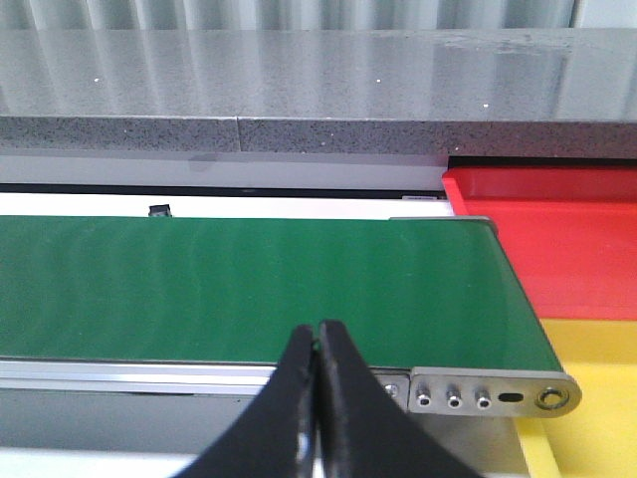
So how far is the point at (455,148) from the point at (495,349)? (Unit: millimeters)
approx. 294 millimeters

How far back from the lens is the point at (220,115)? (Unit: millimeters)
approx. 523 millimeters

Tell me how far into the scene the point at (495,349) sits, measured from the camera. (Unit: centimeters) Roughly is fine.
approx. 25 centimeters

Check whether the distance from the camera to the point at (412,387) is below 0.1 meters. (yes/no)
no

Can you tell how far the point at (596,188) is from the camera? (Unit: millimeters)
approx. 519 millimeters

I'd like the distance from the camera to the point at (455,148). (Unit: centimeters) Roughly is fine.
approx. 50 centimeters

